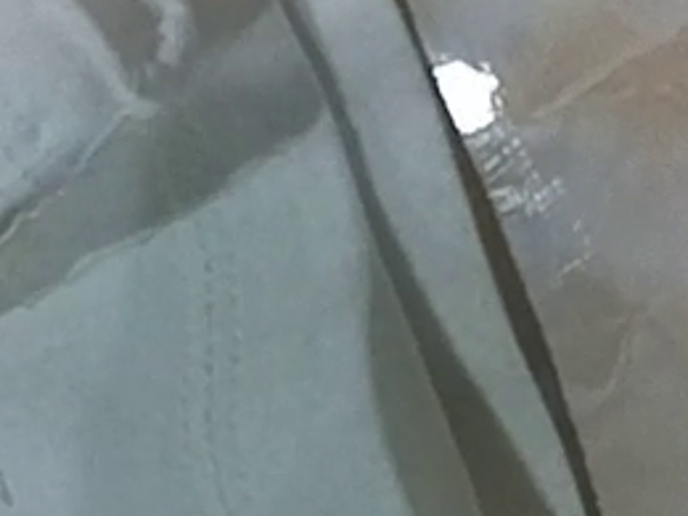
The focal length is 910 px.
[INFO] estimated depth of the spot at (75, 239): 10.7 centimetres
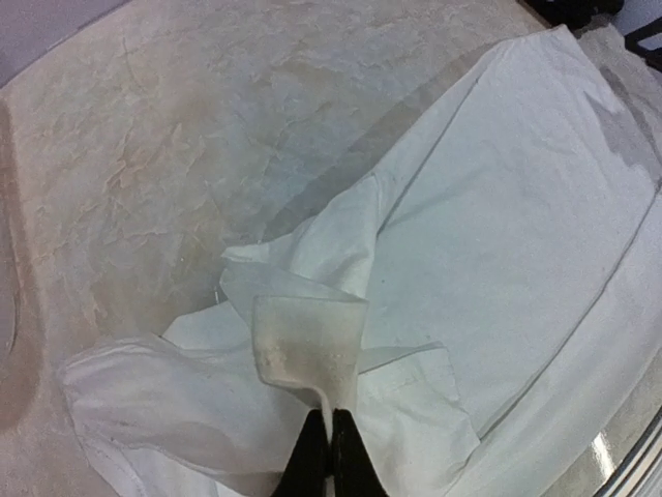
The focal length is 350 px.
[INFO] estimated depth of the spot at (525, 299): 25.0 centimetres
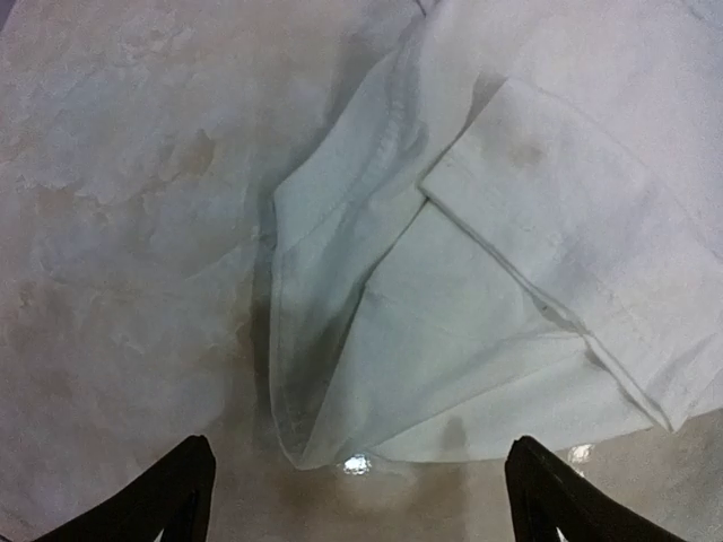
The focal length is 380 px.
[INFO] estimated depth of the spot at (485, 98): 15.2 centimetres
